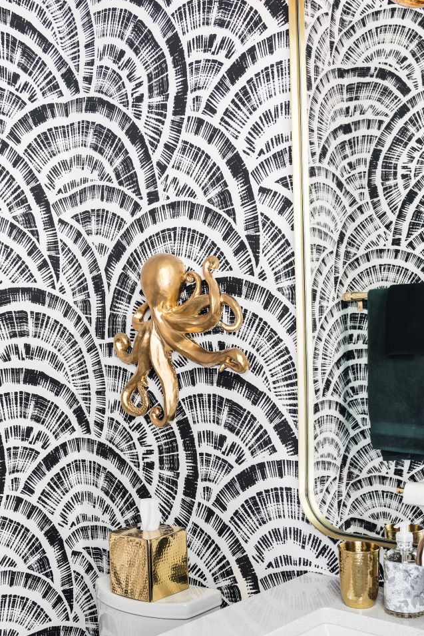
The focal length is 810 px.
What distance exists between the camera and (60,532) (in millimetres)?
1981

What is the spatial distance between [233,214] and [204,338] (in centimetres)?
29

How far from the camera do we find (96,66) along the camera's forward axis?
204 centimetres

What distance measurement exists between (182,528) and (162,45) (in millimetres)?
1134

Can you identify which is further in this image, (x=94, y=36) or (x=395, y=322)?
(x=94, y=36)

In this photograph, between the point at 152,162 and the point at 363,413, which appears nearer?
the point at 363,413

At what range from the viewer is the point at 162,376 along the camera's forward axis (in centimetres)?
181

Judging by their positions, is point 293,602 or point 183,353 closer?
point 293,602

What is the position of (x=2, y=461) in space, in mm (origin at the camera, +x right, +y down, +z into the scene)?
(-490, 336, 1866)

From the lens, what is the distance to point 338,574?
5.36 feet

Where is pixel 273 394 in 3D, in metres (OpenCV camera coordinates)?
(0.13, 0.16, 1.72)

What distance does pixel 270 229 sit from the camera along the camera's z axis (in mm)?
1715

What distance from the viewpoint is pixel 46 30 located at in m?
1.98

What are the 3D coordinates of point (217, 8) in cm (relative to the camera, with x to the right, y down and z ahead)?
(1, -68, 178)

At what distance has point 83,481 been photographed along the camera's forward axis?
2.03 meters

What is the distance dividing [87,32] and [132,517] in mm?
1239

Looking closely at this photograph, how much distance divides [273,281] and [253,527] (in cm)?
54

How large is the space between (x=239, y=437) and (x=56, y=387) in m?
0.50

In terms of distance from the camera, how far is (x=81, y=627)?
79.2 inches

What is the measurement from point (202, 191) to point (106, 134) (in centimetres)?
36

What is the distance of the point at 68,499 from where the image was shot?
2002 millimetres
